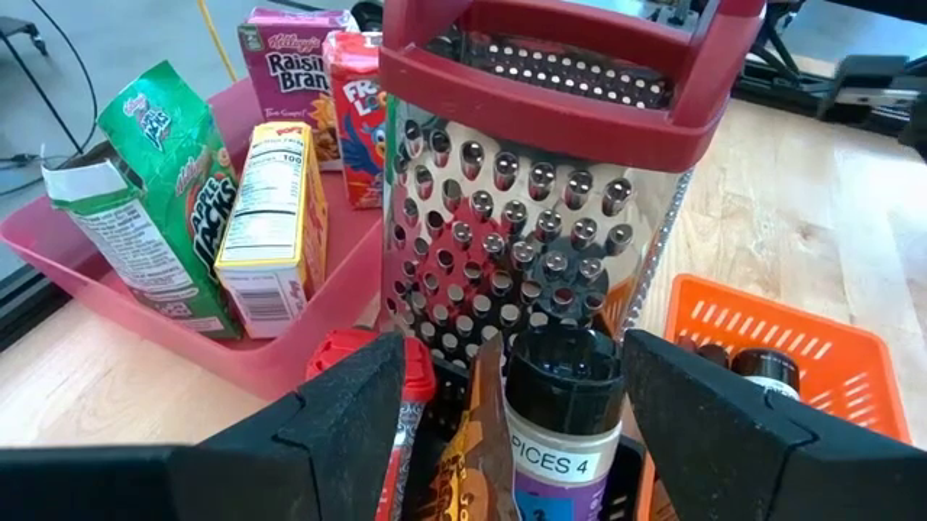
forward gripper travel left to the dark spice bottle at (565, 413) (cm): 3.6
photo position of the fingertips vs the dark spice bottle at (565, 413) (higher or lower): higher
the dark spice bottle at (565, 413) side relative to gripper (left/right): right
